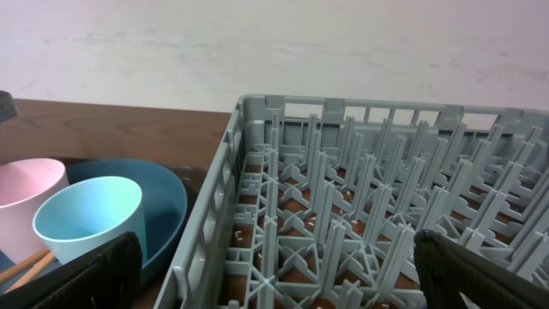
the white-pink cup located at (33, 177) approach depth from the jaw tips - 16.8 centimetres
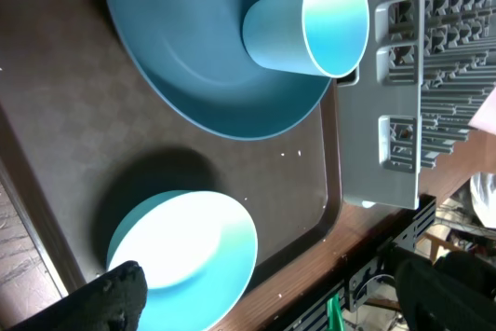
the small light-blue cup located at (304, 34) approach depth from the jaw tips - 14.4 centimetres
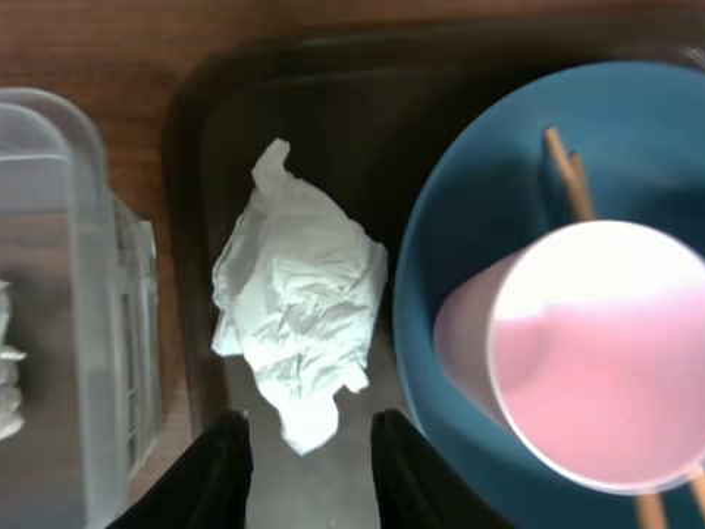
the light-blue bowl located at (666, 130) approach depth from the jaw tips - 14.2 centimetres
